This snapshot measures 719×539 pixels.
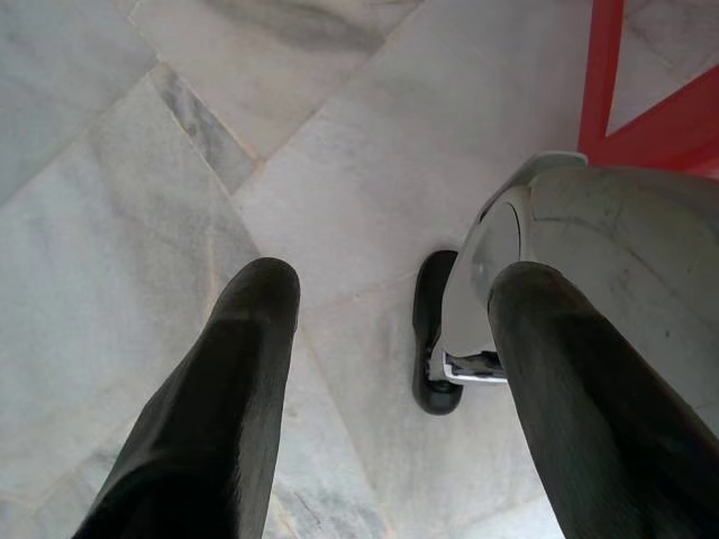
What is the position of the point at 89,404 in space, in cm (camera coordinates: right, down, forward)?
(-35.8, 18.0, 59.4)

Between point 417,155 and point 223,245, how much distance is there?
27.1 cm

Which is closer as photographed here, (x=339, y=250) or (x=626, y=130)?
(x=626, y=130)

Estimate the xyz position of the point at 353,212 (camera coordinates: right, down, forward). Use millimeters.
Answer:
(-12, -69, 575)

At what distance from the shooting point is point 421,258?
22.49 inches

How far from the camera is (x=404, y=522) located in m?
0.575

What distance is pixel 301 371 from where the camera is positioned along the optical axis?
57.9 centimetres

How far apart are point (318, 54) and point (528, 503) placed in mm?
624

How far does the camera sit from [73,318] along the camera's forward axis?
597 mm

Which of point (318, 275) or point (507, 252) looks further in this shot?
point (318, 275)

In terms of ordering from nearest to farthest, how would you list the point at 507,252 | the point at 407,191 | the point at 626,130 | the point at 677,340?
the point at 677,340, the point at 507,252, the point at 626,130, the point at 407,191

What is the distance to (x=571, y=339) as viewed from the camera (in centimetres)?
7.2

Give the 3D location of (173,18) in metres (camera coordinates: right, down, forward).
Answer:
(-0.244, -0.322, 0.585)

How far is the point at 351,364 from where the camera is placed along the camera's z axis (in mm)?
576

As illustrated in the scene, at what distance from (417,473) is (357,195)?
358mm

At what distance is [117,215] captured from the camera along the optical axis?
0.594m

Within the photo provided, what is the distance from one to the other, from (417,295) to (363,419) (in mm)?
171

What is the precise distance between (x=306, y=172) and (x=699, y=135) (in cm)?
40.8

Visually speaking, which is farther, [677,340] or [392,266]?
[392,266]

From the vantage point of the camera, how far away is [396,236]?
572mm

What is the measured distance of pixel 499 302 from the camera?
0.329ft

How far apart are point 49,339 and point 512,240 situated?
0.624 metres

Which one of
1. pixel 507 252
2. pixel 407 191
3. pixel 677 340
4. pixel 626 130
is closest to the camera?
pixel 677 340
